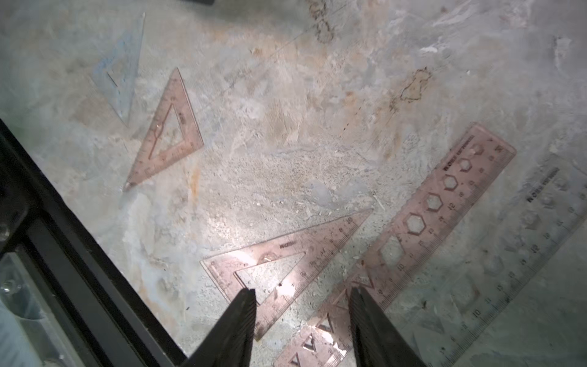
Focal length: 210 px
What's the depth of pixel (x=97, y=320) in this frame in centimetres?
roughly 17.2 cm
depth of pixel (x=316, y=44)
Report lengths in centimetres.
roughly 17.5 cm
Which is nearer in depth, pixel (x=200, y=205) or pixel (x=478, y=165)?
pixel (x=478, y=165)
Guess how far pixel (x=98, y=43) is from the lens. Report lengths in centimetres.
roughly 22.3 cm
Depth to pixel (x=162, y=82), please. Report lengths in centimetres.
roughly 19.7 cm
